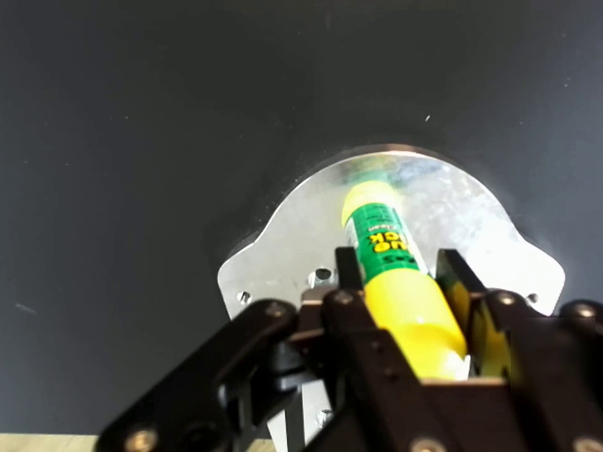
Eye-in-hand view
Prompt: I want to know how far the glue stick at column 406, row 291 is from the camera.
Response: 14.3 cm.

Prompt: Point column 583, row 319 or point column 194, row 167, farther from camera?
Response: Point column 194, row 167.

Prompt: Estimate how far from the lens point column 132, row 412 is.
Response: 8.6 cm.

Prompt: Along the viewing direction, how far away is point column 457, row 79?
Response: 22.8 cm.

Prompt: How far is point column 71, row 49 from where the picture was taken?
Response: 24.2 cm.

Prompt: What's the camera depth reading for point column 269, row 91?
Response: 24.0 cm.

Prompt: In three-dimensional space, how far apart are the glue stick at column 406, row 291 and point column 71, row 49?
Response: 21.2 cm.

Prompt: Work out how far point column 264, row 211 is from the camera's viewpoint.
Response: 26.6 cm.

